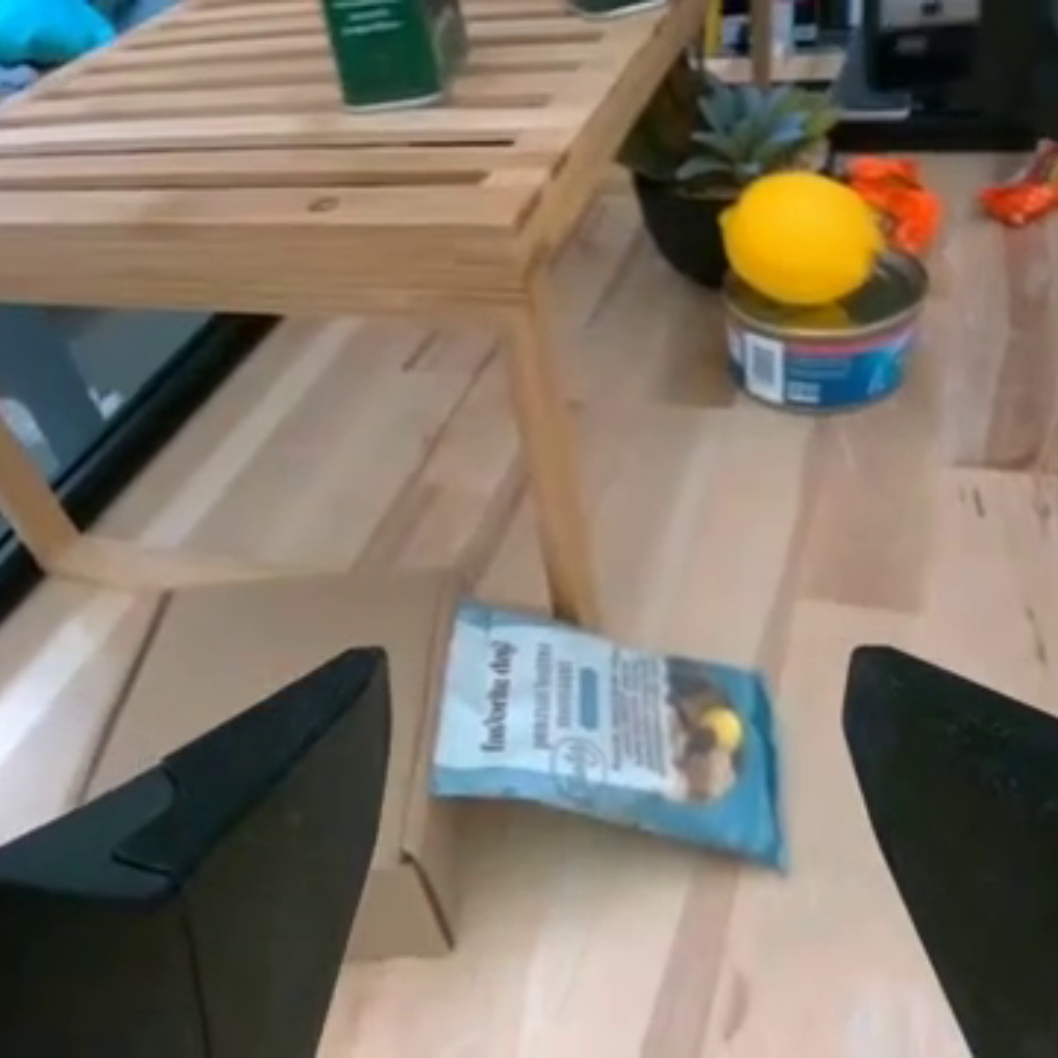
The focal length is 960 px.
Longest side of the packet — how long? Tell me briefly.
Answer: My estimate is 10.2 cm.
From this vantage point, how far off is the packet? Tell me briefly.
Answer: It's about 26.9 cm away.
